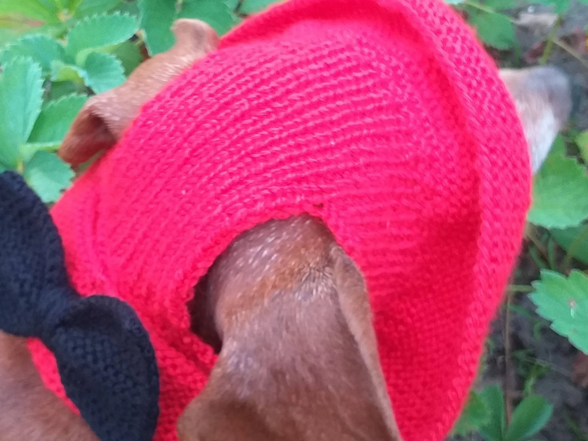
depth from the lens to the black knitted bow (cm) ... 33
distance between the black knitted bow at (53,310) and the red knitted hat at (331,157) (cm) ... 10
